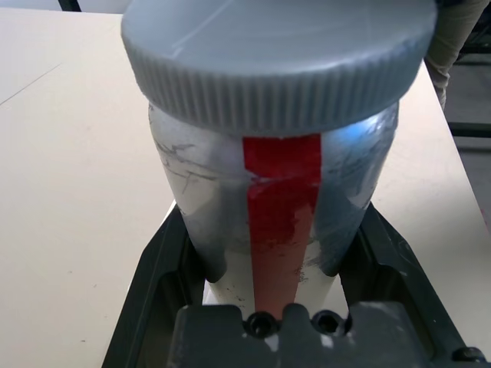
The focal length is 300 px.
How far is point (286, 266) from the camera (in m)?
0.079
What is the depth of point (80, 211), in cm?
29.3
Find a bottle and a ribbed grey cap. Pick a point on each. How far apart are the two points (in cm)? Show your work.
Bottle: at (273, 95), depth ~ 4.6 cm
Ribbed grey cap: at (265, 68), depth ~ 4.4 cm
Offset across the image ~ 0.4 cm
Depth offset = 4.6 - 4.4 = 0.2 cm
Distance = sqrt(offset across the image**2 + depth offset**2) = sqrt(0.4**2 + 0.2**2) = 0.4 cm
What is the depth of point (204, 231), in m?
0.076
